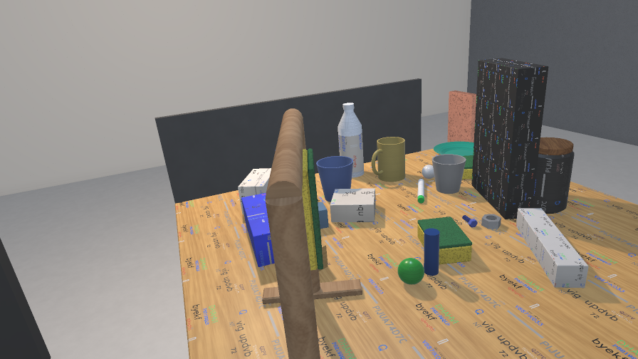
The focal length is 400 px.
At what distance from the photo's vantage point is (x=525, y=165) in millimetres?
788

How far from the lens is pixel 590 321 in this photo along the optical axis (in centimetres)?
54.8

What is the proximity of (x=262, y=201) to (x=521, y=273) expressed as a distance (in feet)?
1.669

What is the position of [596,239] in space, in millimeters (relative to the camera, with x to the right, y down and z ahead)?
(506, 110, 733)

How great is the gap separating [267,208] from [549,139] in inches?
30.03

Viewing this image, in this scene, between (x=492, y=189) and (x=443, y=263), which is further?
(x=492, y=189)

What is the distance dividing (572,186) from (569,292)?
0.438 m

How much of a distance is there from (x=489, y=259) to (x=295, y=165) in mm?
513

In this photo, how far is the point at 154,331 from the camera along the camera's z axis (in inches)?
69.70

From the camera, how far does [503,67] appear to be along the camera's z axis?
2.561ft

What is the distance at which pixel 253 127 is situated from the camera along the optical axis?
4.335 ft

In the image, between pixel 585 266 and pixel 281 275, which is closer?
pixel 281 275

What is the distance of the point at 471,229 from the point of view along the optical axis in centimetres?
80.7

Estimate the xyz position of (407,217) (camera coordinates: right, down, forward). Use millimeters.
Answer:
(194, 83, 877)

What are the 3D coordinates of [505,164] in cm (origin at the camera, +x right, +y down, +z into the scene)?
(37.5, -2.9, 80.5)

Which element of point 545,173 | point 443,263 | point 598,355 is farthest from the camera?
point 545,173

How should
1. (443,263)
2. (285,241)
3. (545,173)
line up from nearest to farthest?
(285,241) → (443,263) → (545,173)

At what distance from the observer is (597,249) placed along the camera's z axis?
70.3cm

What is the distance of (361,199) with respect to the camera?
882 millimetres

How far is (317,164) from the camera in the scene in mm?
982

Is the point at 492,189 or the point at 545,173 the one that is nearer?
the point at 545,173

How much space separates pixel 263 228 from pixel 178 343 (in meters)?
1.216

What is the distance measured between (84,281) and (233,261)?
1.854 m
